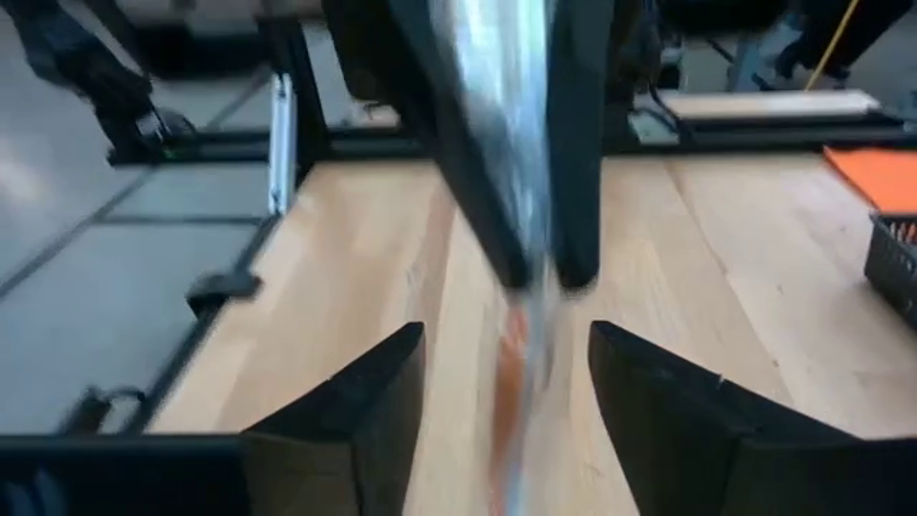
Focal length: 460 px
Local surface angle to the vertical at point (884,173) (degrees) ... 89
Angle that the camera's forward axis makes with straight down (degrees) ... 51
